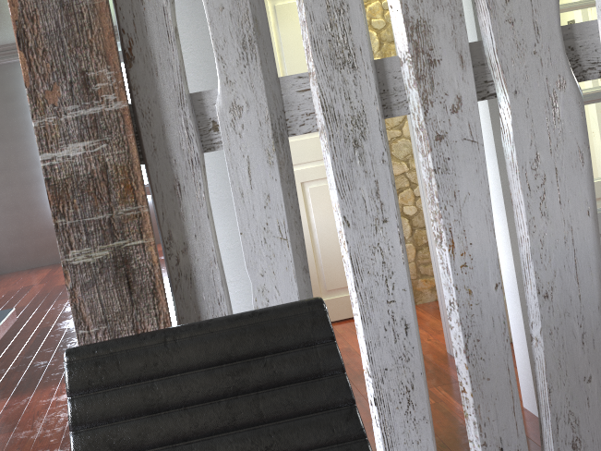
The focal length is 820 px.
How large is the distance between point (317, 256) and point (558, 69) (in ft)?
11.8

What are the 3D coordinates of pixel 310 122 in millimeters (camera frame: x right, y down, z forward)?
(20, -204, 1617)

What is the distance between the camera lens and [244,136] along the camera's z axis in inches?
62.2

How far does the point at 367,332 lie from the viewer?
166 cm

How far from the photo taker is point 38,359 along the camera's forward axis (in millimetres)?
5670

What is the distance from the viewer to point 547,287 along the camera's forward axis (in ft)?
5.62

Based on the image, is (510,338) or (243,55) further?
(510,338)

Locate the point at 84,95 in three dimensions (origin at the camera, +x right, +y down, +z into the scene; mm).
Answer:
(-399, -240, 1480)

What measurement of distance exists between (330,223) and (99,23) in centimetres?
378

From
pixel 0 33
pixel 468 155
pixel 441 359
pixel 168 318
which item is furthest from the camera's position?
pixel 0 33

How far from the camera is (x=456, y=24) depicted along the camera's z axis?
163cm

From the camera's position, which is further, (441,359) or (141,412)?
(441,359)

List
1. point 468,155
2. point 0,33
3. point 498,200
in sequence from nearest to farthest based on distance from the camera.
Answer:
point 468,155, point 498,200, point 0,33

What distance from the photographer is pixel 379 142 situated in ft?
5.34

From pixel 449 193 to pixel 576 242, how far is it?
0.95 feet

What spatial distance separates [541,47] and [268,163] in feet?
1.96

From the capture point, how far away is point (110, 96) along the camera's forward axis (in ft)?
4.88

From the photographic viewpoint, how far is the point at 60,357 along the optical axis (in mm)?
5613

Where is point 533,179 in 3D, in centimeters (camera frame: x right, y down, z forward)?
(47, -9, 169)

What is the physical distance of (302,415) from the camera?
1.29m

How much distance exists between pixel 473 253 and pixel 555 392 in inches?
13.4

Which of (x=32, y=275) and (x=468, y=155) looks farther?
(x=32, y=275)

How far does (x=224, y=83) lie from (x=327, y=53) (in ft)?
0.69
